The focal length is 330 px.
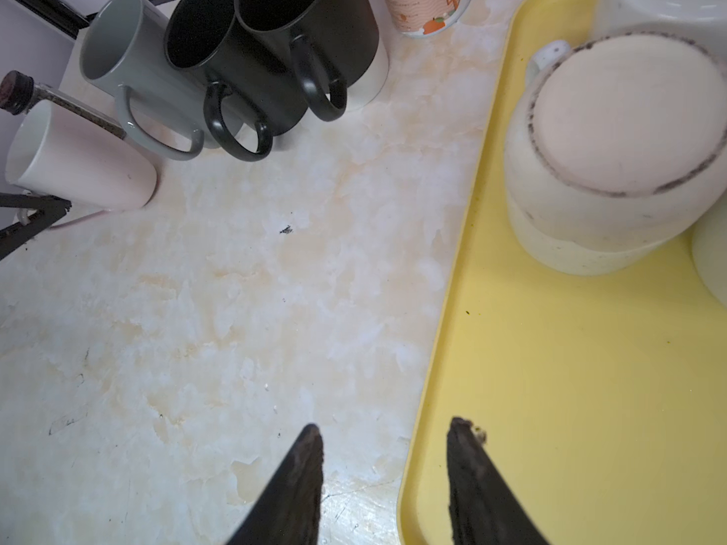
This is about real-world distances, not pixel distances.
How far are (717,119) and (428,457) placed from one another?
21.6 cm

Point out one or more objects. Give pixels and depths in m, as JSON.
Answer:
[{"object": "cream mug", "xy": [631, 134], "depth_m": 0.117}]

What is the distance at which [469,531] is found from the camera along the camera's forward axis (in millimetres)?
77

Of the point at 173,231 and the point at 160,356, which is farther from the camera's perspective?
the point at 173,231

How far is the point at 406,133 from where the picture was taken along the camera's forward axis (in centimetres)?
26.9

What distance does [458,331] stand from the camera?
22.6 cm

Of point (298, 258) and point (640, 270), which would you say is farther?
point (298, 258)

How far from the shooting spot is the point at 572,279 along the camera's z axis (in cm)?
20.0

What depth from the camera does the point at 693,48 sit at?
0.11 meters

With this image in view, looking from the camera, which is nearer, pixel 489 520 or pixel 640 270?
pixel 489 520

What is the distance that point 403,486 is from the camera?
0.22 meters

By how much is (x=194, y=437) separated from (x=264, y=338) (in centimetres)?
10.6

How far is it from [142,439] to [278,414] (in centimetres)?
16.3

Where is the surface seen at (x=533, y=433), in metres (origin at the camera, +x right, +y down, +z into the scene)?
(0.101, 0.089, 0.199)

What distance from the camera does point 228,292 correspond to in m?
0.33

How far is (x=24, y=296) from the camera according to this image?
49.1 cm

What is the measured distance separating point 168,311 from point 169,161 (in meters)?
0.17

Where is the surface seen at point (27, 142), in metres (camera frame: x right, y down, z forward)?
(-0.331, -0.121, 0.341)
